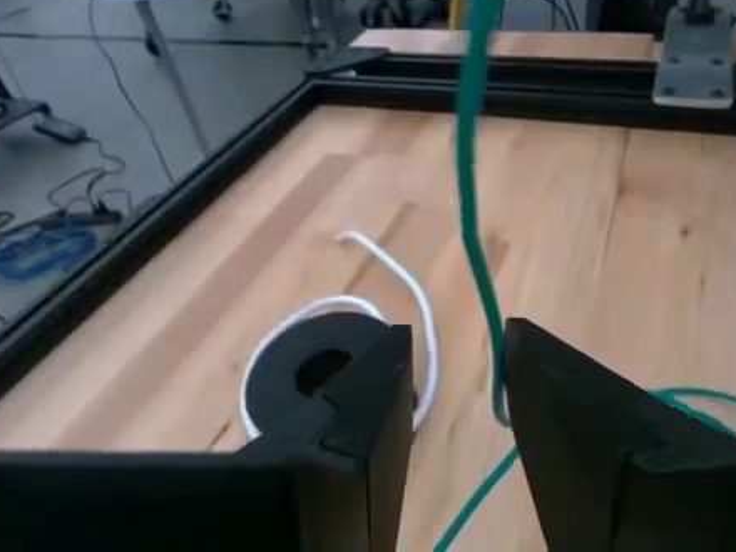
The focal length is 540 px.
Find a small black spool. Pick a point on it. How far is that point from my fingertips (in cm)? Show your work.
Where the fingertips would meet: pixel (461, 351), depth ~ 11.0 cm
Small black spool: pixel (323, 343), depth ~ 23.3 cm
Ahead = object depth - fingertip depth = 23.3 - 11.0 = 12.3 cm
Right of the fingertips ~ -4.8 cm
Down from the fingertips ~ 1.8 cm
Distance = sqrt(ahead**2 + right**2 + down**2) = sqrt(12.3**2 + (-4.8)**2 + 1.8**2) = 13.3 cm
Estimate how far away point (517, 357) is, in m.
0.092
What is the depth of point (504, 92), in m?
0.423
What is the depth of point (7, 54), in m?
3.236
